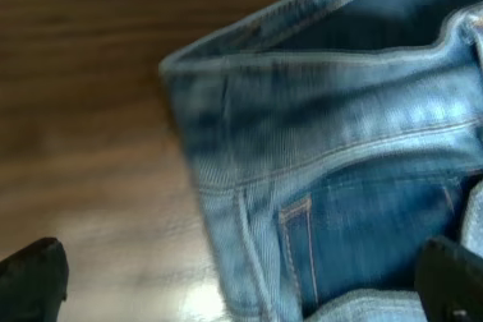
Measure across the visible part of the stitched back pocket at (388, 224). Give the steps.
Real span ≈ 6.6 cm
Edge pixels: (283, 252), (462, 206)
Span in pixels = √((462 - 283)² + (252 - 206)²) = 185 px
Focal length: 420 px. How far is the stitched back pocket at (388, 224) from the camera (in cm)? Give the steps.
Distance from the camera = focal length × real span / span in pixels = 420 × 6.6 / 185 = 15.0 cm
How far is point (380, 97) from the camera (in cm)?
13.3
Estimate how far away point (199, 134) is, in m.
0.128
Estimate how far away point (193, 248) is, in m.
0.134
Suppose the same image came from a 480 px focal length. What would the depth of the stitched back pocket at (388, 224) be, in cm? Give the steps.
Distance from the camera = focal length × real span / span in pixels = 480 × 6.6 / 185 = 17.1 cm
